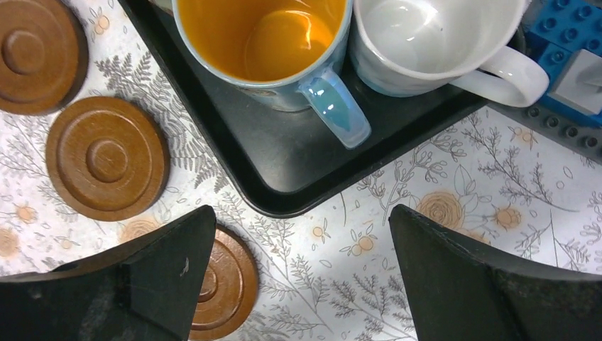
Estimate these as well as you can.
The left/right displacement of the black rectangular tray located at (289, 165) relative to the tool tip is 0.5 inches left.
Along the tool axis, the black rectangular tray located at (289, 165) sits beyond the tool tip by 3.6 inches.
